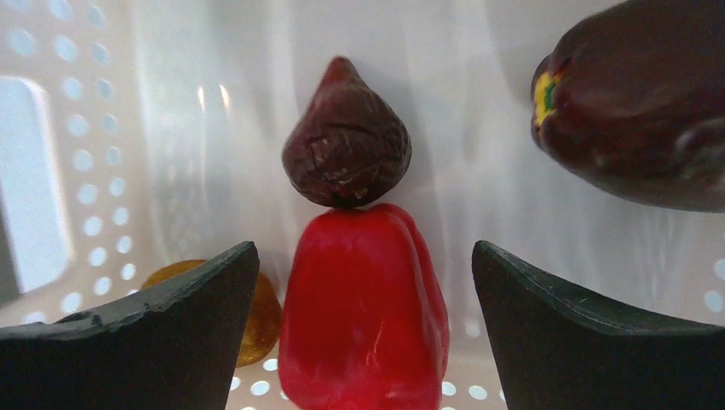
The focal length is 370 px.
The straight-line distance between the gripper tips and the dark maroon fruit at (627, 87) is 103 mm.
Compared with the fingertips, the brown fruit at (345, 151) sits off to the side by 6 mm to the left.
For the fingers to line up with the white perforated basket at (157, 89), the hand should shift 102 mm to the left.
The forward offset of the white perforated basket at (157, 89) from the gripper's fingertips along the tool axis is 77 mm.
